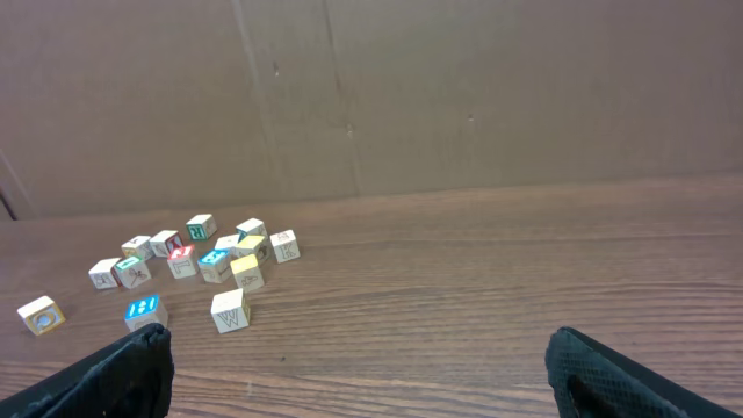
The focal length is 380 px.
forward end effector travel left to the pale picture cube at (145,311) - 24 centimeters
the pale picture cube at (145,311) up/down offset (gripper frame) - down 19 centimeters
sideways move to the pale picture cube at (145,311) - left 24 centimeters
